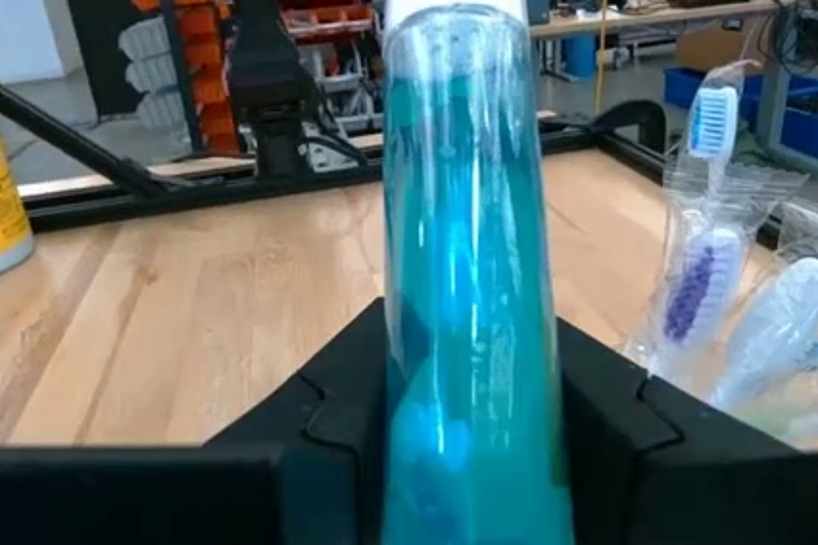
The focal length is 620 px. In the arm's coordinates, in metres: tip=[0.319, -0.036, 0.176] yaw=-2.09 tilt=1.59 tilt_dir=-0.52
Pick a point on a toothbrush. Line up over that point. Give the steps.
Toothbrush: pixel (776, 332)
Going straight down, the gripper lands at: (448, 319)
Offset right in the picture ≈ 0.075 m
Offset up in the picture ≈ 0.026 m (measured in the arm's xy plane; from this camera angle, the point appears below the landing spot)
Picture right, in the arm's axes = (cos(yaw), sin(yaw)) = (cos(-2.09), sin(-2.09)) = (-0.496, -0.868)
Picture up, in the arm's axes = (-sin(yaw), cos(yaw)) = (0.868, -0.496)
Move = offset right * picture right + offset up * picture up = 0.075 * (-0.496, -0.868) + 0.026 * (0.868, -0.496) = (-0.015, -0.078) m
Goal = tip + move = (0.319, -0.036) + (-0.015, -0.078) = (0.304, -0.114) m
Length of the move = sqrt((-0.015)^2 + (-0.078)^2) = 0.079 m
Lined up already (within 0.02 m)? 0.079 >= 0.02, so no
